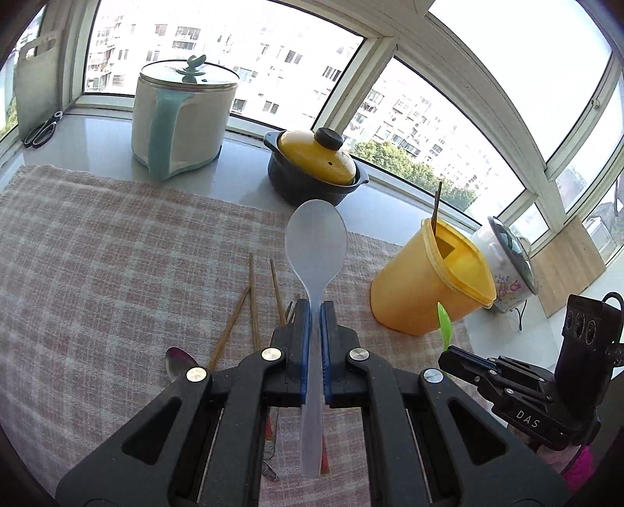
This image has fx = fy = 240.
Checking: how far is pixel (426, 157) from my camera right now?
24.1 inches
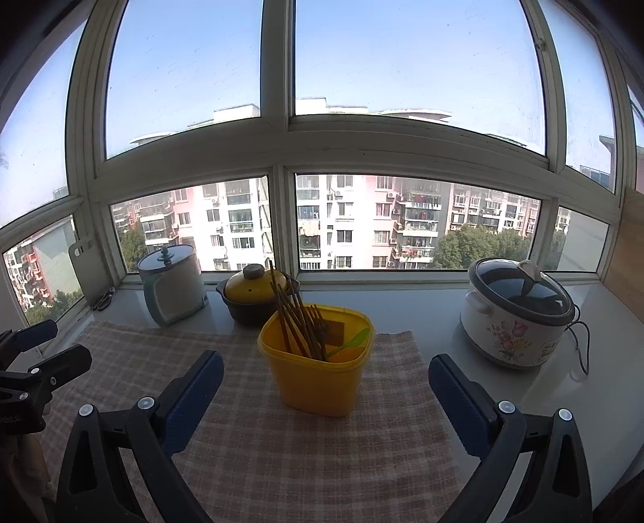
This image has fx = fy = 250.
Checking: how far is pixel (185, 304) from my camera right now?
21.7 inches
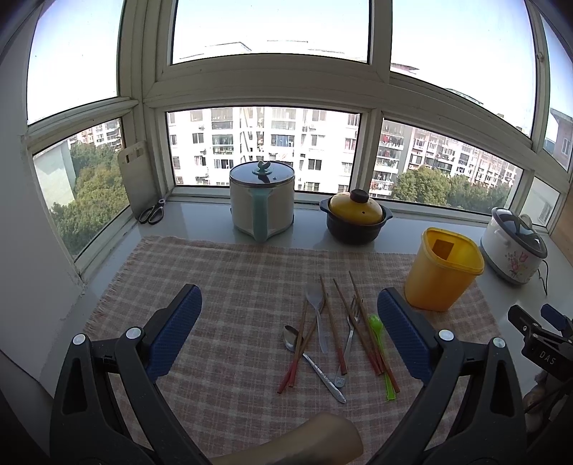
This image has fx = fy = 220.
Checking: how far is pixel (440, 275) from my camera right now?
12.5 inches
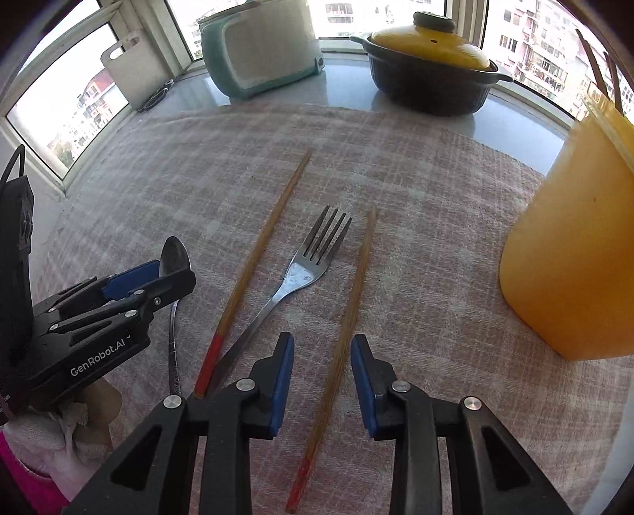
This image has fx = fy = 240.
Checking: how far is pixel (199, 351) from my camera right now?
5.9 inches
